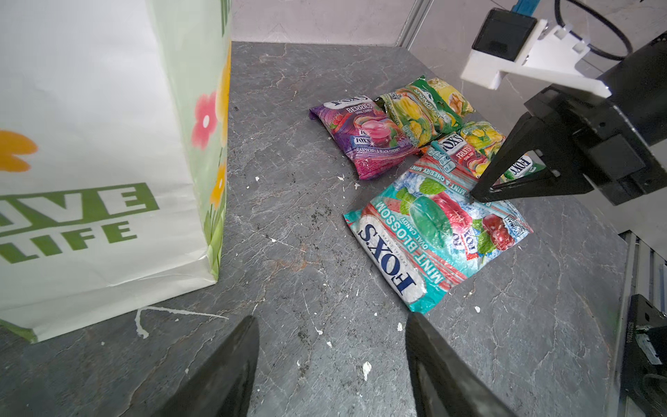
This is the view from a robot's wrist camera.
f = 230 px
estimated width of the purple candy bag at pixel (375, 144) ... 13.0 cm
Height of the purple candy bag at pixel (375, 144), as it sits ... 3.6 cm
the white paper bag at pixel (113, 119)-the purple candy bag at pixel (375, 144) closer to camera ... the white paper bag
